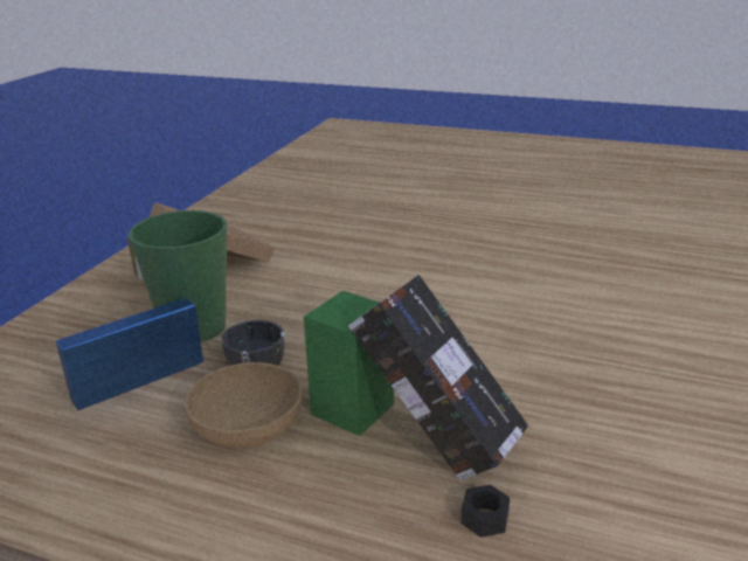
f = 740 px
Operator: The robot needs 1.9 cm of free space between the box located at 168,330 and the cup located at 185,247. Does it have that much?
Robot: no
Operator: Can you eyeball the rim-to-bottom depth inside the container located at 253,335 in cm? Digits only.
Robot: 1.6
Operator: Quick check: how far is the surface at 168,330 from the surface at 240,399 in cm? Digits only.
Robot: 7.8
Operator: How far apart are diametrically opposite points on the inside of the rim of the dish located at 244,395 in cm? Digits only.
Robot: 7.6
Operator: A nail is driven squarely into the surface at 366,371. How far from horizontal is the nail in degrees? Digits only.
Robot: 0
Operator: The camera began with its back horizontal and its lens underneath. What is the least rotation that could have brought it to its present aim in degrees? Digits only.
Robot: 63
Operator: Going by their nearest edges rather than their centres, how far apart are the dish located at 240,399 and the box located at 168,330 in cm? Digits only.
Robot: 4.5
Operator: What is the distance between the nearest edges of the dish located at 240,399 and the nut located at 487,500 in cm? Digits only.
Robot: 12.8
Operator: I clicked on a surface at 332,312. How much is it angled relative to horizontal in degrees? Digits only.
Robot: 0
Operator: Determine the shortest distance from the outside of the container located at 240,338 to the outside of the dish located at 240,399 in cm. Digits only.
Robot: 1.3
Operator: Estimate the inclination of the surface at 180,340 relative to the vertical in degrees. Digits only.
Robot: 0
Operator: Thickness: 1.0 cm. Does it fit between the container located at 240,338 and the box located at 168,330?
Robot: yes
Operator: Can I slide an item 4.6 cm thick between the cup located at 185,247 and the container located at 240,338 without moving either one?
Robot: no
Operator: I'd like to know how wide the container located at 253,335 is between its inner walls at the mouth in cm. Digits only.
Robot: 4.4
